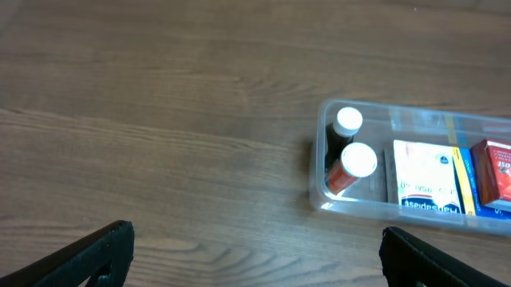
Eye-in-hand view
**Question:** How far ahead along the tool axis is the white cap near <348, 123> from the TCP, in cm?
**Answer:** Estimated 20.4 cm.

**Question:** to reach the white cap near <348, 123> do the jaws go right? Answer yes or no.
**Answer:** Yes

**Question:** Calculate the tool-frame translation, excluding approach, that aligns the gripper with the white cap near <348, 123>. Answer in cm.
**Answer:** Move the gripper 10.4 cm to the right and 3.6 cm down.

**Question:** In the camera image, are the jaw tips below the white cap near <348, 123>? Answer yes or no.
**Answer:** Yes.

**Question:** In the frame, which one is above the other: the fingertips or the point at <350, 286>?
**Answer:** In the frame, the fingertips are above the point at <350, 286>.

